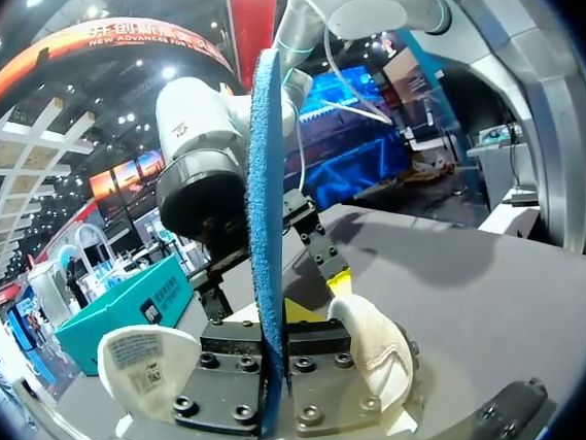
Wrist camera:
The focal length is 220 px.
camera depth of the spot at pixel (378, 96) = 240 centimetres
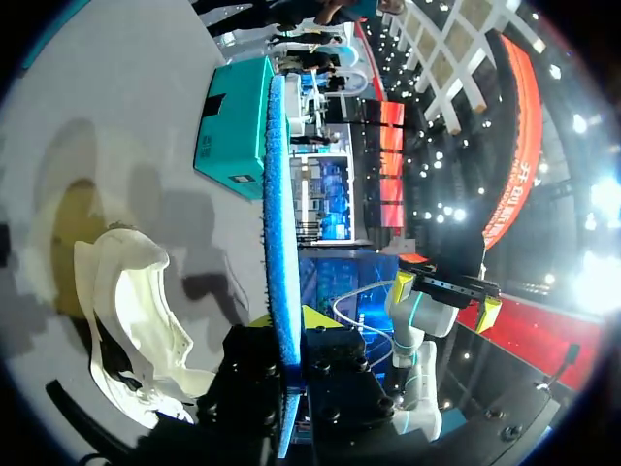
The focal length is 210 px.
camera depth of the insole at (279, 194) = 6 centimetres
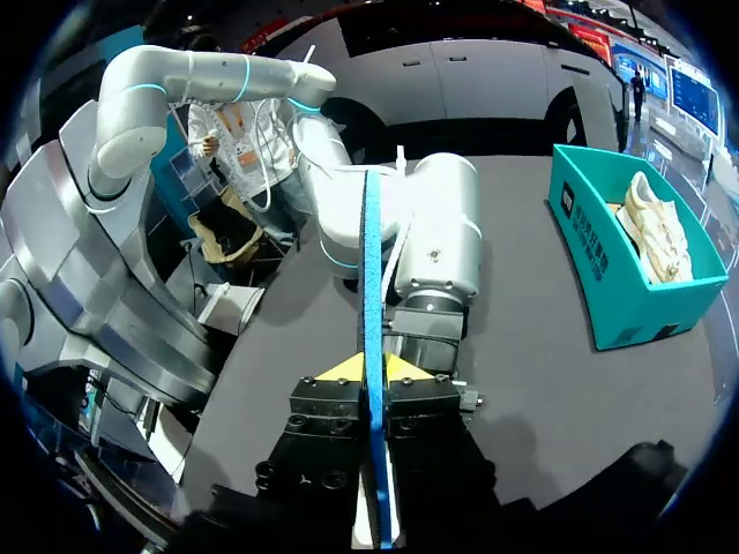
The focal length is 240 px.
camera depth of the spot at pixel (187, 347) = 55 centimetres
